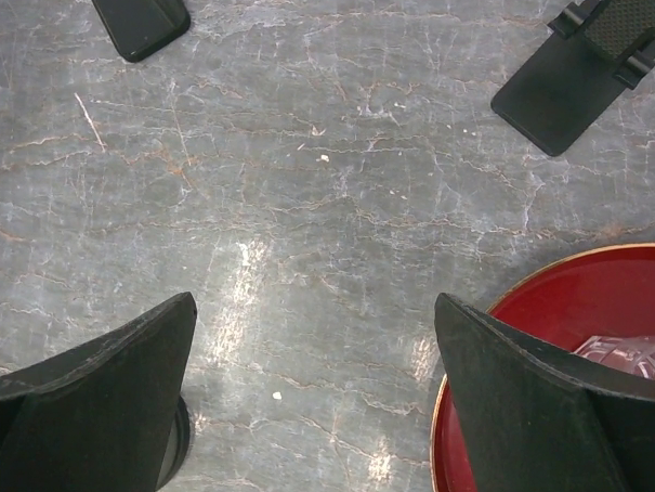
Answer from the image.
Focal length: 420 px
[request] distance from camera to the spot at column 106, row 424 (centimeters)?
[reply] Roughly 8.8 cm from the viewpoint.
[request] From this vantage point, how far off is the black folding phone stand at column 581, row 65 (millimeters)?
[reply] Estimated at 330 mm.
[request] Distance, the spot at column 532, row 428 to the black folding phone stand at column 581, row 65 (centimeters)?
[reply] Estimated: 34.3 cm.
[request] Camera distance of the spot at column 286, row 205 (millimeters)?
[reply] 363 mm from the camera.
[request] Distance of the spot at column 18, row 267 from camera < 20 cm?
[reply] no
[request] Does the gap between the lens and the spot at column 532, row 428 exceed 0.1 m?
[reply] no
